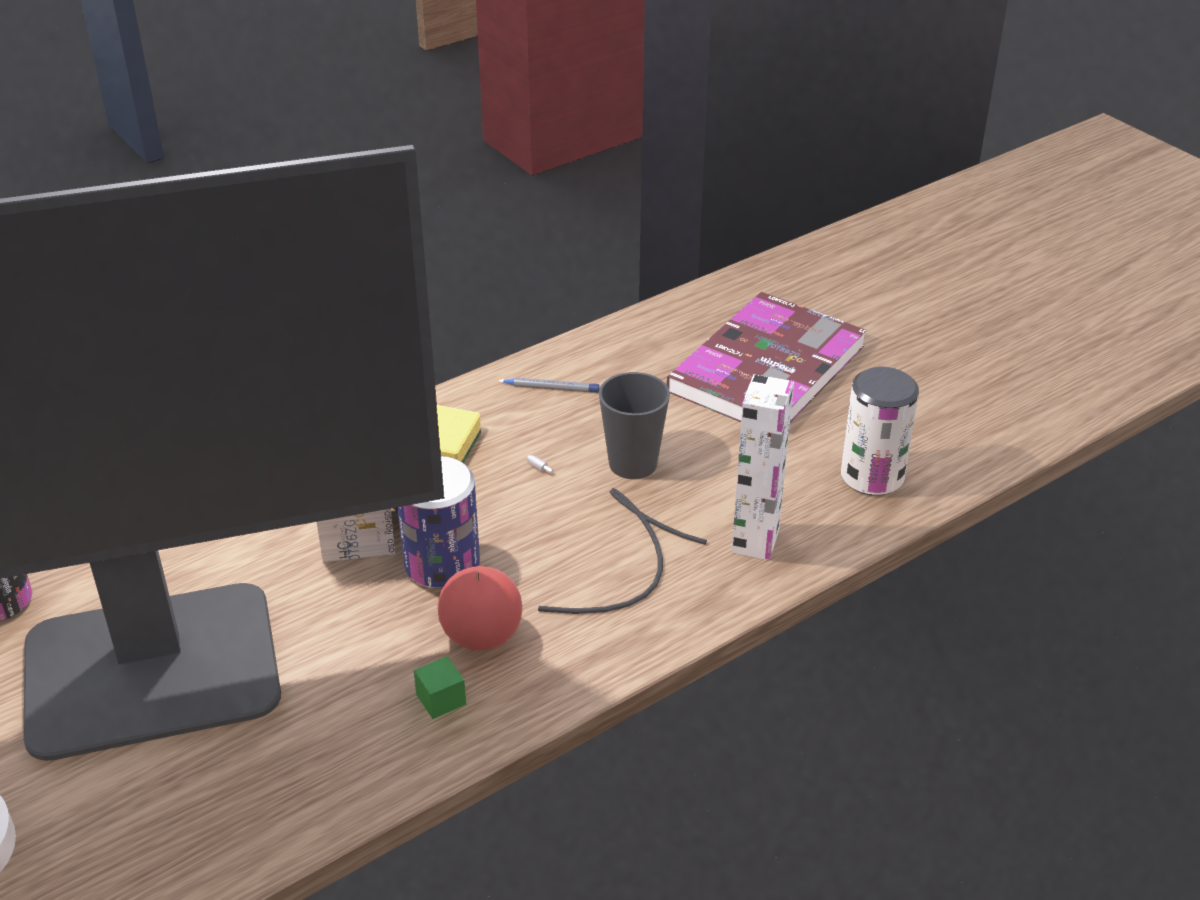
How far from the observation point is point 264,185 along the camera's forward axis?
113.0cm

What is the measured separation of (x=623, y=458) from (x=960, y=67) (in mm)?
1406

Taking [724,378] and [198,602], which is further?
[724,378]

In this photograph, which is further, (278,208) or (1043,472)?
(1043,472)

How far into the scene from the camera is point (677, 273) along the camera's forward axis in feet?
8.51

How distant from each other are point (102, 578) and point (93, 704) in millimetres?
118

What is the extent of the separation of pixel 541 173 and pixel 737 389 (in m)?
2.23

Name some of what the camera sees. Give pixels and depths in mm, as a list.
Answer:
- plug [539,464]: 1612 mm
- box [761,465]: 1441 mm

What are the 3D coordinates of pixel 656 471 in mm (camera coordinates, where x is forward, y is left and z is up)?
(1618, -59, -23)

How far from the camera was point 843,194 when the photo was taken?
266.0 centimetres

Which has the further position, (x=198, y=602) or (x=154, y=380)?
(x=198, y=602)

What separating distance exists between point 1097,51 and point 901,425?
322.3 cm

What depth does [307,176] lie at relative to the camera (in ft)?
3.72

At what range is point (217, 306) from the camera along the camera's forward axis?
3.876 ft

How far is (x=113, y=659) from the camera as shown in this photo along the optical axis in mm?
1397

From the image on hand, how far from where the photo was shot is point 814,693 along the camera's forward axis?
8.180 feet

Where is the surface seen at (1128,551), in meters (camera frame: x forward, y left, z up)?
(2.753, -0.944, -0.181)

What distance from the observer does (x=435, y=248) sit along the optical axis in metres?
3.54
